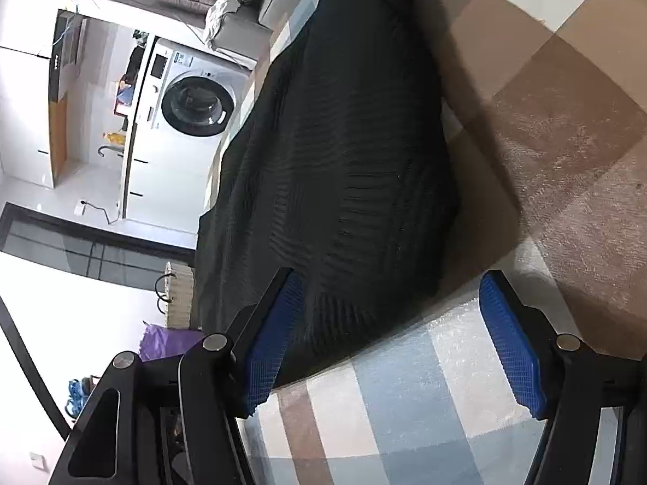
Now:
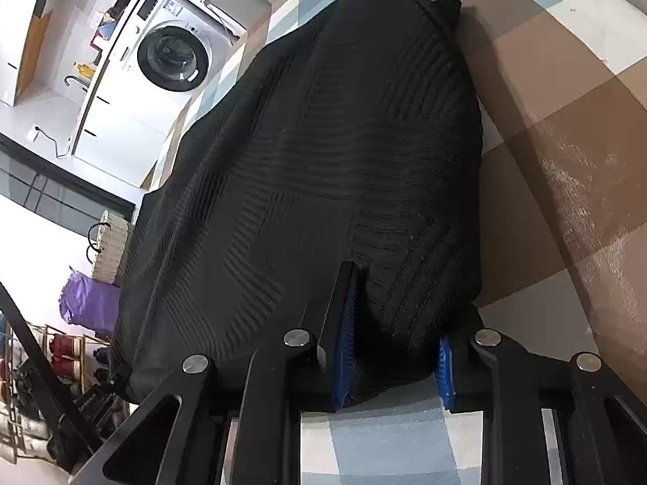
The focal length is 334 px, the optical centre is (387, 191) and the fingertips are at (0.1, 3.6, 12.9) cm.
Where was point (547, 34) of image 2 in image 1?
[490, 10]
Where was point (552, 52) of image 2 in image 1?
[496, 28]
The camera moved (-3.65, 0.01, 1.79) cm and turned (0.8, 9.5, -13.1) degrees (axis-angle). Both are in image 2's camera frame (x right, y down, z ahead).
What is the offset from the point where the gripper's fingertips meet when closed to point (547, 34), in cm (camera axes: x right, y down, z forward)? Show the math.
Match in image 1: (490, 10)
Lens distortion: too large to triangulate
Depth ≈ 15.5 cm
Right of the camera ≈ 8.9 cm
Down from the camera ≈ -8.7 cm
Offset = (right, down, depth) - fingertips = (8.9, -8.7, 15.5) - (0.1, 3.6, 12.9) = (8.8, -12.3, 2.6) cm
Would closing now pinch that exact spot? no
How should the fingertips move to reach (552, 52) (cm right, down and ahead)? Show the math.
Match in image 1: (496, 28)
Lens distortion: too large to triangulate
Depth ≈ 14.8 cm
Right of the camera ≈ 8.6 cm
Down from the camera ≈ -7.2 cm
Offset = (right, down, depth) - fingertips = (8.6, -7.2, 14.8) - (0.1, 3.6, 12.9) = (8.5, -10.8, 1.9) cm
Would closing now pinch that exact spot? no
